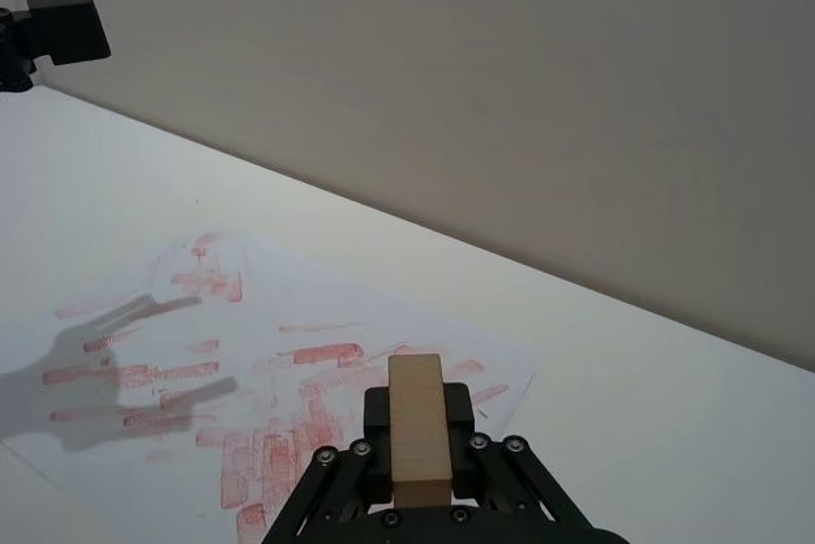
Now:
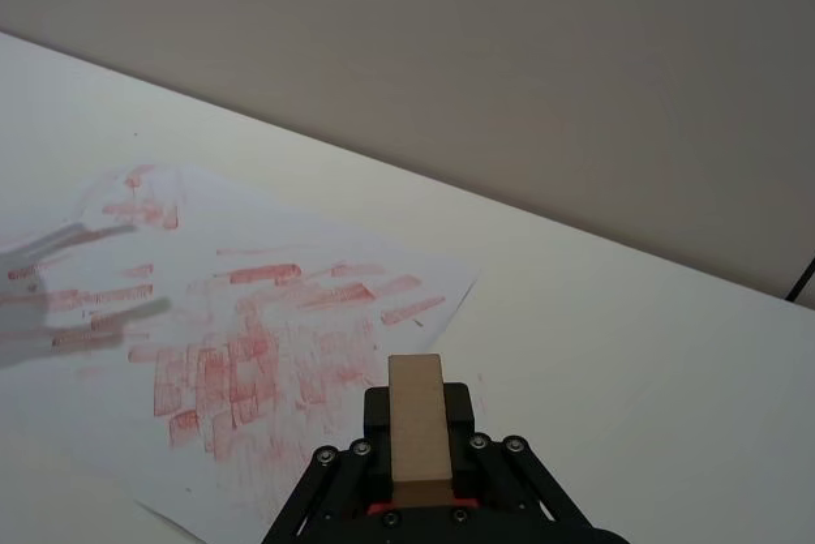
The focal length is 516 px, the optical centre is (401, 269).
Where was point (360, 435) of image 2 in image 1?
hidden
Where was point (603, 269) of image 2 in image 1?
[672, 358]
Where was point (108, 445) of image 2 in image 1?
[176, 539]
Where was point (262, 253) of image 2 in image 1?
[325, 331]
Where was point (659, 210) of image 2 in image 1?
[731, 298]
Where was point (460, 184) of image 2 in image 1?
[519, 259]
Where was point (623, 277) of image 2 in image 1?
[695, 368]
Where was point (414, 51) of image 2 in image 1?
[477, 131]
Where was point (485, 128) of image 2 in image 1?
[548, 207]
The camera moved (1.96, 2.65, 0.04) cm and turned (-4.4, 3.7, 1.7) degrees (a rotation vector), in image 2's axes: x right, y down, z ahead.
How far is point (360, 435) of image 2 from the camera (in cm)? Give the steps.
Same point in image 1: hidden, so can't triangulate
Estimated depth ≈ 24.1 cm
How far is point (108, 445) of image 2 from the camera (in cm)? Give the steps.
Same point in image 1: (176, 539)
Lens distortion: small
Without the rotation = (176, 539) rotated by (4.4, -3.7, -1.7) degrees = (152, 504)
Shift in y = 504 - 445 = 59 px
Pixels from centre = 504 - 269 = 235 px
Depth = (focal length × move down - pixels from centre × move ahead) / shift = (516 × 2.65 - 235 × 0.04) / 59 = (1367.4 - 9.4) / 59 = 1358 / 59 = 23.0 cm
